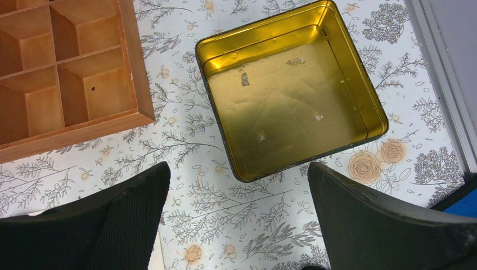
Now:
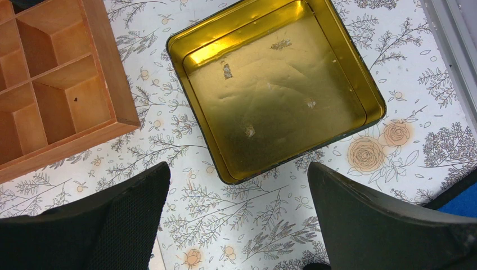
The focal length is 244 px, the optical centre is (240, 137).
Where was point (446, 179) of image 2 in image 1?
[433, 196]
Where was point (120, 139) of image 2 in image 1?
[132, 131]
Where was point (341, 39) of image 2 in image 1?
[351, 62]
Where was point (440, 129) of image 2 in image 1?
[429, 151]
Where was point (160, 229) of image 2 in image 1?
[162, 223]
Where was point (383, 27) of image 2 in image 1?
[386, 58]
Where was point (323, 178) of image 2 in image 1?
on the gripper
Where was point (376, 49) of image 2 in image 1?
[378, 76]
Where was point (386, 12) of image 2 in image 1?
[388, 46]
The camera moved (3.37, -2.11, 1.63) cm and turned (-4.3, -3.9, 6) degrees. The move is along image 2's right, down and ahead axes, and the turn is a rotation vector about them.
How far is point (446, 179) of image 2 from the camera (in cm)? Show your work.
Same point in image 1: (433, 196)
Lens distortion: small
With the camera's turn undone = (433, 196) rotated by (4.3, 3.9, -6) degrees = (463, 158)
Parallax in y = 158 - 179 = -21 px
Pixels from centre = 158 - 137 = 21 px
Depth = (focal length * move down - pixels from centre * move ahead) / parallax = (244 * (-2.11) - 21 * 1.63) / (-21) = (-514.84 - 34.23) / (-21) = -549.07 / (-21) = 26.1 cm
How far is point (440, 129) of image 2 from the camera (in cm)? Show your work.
Same point in image 1: (429, 151)
Lens distortion: small
With the camera's turn undone = (429, 151) rotated by (4.3, 3.9, -6) degrees = (457, 111)
Parallax in y = 111 - 129 = -18 px
Pixels from centre = 111 - 137 = -26 px
Depth = (focal length * move down - pixels from centre * move ahead) / parallax = (244 * (-2.11) - (-26) * 1.63) / (-18) = (-514.84 - (-42.38)) / (-18) = -472.46 / (-18) = 26.2 cm
